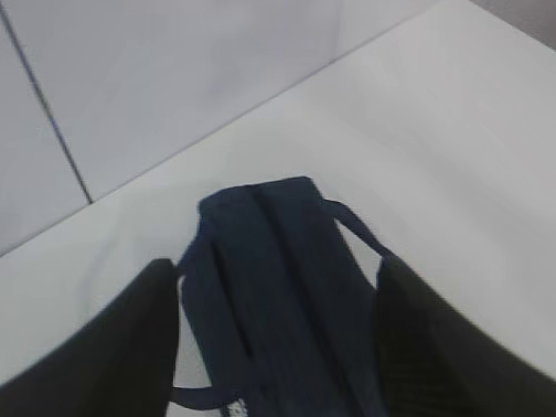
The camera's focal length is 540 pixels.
How distant is the lunch bag at pixel <277, 303> from the gripper fingertips?
A) 20 inches
B) 37 inches
C) 11 inches

C)

